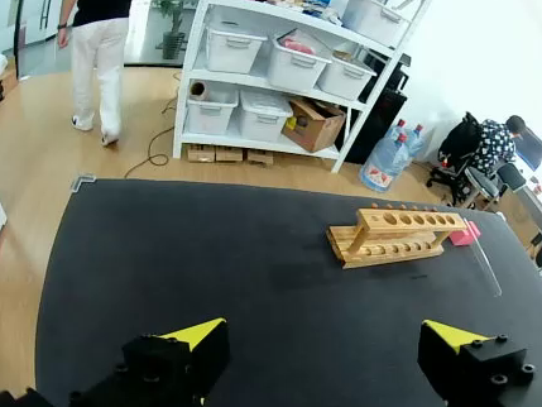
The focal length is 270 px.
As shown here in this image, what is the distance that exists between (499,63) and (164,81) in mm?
3400

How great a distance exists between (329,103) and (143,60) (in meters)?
2.46

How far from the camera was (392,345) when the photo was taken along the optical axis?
278 mm

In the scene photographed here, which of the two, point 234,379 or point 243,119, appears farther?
point 243,119

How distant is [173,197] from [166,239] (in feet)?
0.24

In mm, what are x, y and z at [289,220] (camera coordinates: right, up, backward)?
(28, -25, -396)

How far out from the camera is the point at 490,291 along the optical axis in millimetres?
399

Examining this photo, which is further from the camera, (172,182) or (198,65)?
(198,65)

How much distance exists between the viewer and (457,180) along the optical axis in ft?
7.02

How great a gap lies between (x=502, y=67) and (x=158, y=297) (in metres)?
3.14

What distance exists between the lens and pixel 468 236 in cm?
46.6

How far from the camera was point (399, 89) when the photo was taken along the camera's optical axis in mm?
1811

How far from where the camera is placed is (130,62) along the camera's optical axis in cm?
259.7

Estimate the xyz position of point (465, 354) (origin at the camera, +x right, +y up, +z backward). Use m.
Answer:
(0.058, -0.046, -0.055)

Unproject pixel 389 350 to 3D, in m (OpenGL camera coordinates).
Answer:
(0.142, -0.185, -0.271)

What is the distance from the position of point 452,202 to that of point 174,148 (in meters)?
2.54

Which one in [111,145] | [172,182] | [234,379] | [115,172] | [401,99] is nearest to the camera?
[234,379]

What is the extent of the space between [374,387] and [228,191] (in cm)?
33.3

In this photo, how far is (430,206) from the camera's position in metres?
0.55

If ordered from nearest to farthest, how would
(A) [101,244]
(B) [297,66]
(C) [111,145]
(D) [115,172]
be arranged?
1. (A) [101,244]
2. (B) [297,66]
3. (D) [115,172]
4. (C) [111,145]

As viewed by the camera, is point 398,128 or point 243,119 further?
point 398,128

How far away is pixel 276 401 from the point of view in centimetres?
20.7

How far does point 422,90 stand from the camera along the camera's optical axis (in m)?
1.98
